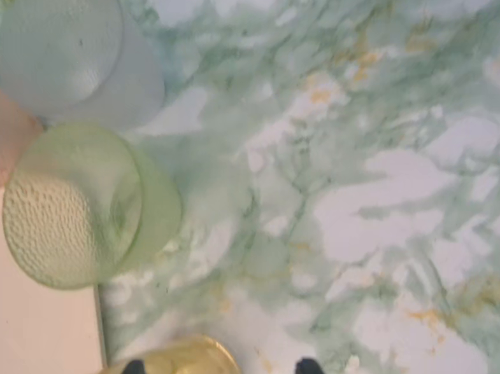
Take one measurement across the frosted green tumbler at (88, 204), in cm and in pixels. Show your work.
Real span ≈ 7.8 cm
Edge pixels: (25, 271), (139, 150)
Span in the image = √((139 - 25)² + (271 - 150)²) = 166 px
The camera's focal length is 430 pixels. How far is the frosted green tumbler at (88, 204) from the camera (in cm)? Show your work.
Depth = focal length × real span / span in the image = 430 × 7.8 / 166 = 20.2 cm
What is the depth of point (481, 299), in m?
0.248
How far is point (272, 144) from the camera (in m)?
0.292
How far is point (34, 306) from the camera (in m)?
0.303
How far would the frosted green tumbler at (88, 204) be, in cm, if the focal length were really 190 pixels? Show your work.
Depth = focal length × real span / span in the image = 190 × 7.8 / 166 = 8.9 cm
